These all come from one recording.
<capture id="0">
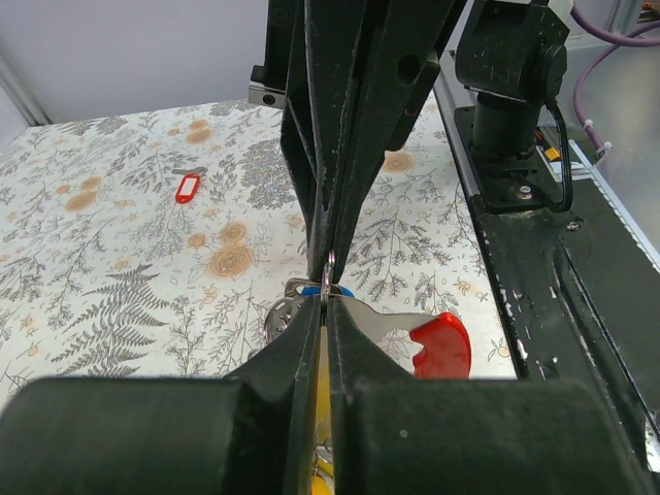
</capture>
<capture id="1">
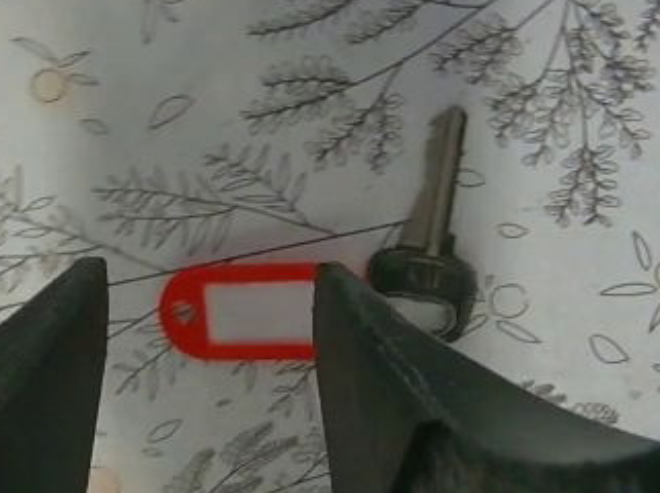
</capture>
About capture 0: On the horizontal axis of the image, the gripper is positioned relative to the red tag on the right.
